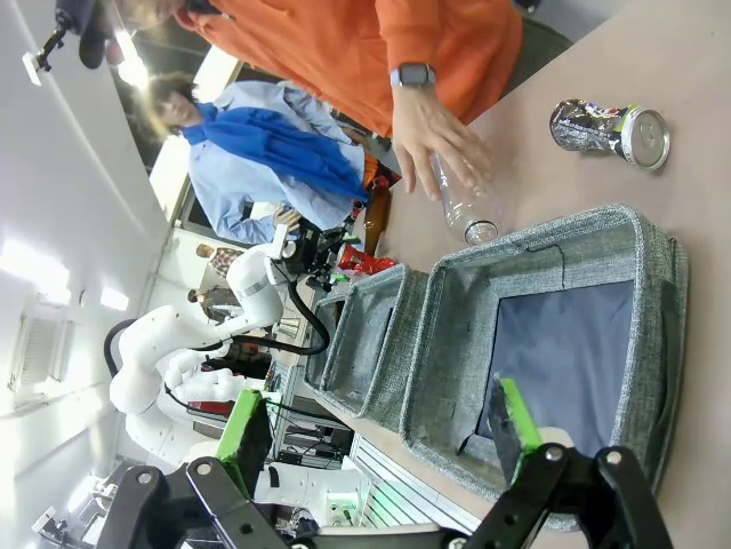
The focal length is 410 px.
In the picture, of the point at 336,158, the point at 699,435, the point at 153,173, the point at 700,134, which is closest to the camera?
the point at 699,435

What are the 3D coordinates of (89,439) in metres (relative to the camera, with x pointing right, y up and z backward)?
(-2.954, -1.675, -3.525)

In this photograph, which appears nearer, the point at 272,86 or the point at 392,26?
the point at 392,26

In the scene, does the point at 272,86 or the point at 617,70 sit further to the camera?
the point at 272,86

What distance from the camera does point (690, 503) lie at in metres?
0.194

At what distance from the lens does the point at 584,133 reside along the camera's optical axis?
342mm

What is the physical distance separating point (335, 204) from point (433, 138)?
2.844ft

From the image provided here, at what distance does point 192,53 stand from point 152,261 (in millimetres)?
2840

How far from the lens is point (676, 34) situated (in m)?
0.276

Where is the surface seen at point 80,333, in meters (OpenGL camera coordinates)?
(-2.556, -0.452, -3.089)

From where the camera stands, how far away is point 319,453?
248.8 centimetres

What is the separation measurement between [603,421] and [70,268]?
3.506 metres

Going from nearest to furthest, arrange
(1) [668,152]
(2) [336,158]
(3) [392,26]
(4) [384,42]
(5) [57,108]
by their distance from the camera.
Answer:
(1) [668,152], (3) [392,26], (4) [384,42], (2) [336,158], (5) [57,108]

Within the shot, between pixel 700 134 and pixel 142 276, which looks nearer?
pixel 700 134

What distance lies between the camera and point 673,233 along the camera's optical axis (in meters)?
0.275

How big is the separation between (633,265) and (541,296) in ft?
0.393

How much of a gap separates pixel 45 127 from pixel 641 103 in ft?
9.353

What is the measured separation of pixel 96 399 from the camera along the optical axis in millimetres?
3654

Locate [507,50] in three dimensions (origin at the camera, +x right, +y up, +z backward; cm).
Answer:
(25.9, 42.3, -64.7)

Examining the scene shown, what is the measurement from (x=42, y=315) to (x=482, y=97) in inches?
121.44

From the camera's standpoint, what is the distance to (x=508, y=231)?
51.2 centimetres

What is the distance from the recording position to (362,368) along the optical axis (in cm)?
78.3

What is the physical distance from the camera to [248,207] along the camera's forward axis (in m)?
1.458
